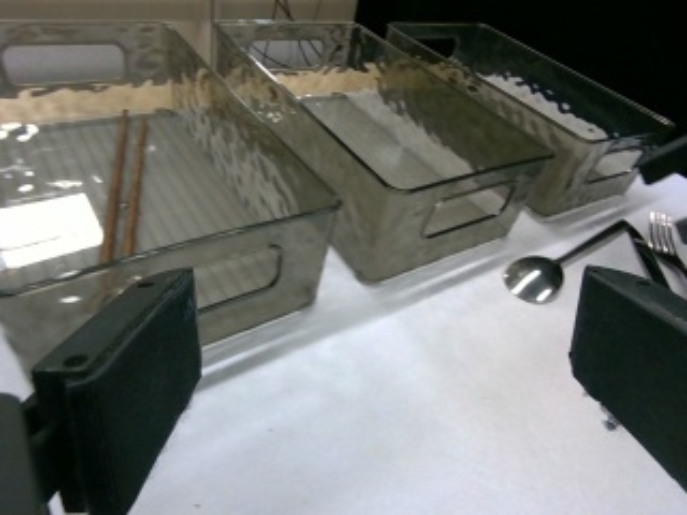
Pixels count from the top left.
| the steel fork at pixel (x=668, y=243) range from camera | 40.9cm |
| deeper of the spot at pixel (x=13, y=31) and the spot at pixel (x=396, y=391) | The spot at pixel (x=13, y=31) |
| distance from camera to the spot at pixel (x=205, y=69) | 33.3cm |
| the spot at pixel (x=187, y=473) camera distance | 20.0cm |
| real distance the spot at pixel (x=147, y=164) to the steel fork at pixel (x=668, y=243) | 44.7cm |
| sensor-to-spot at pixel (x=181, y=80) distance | 37.8cm |
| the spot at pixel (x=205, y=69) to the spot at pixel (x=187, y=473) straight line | 26.5cm |
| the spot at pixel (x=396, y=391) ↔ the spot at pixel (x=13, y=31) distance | 35.0cm |
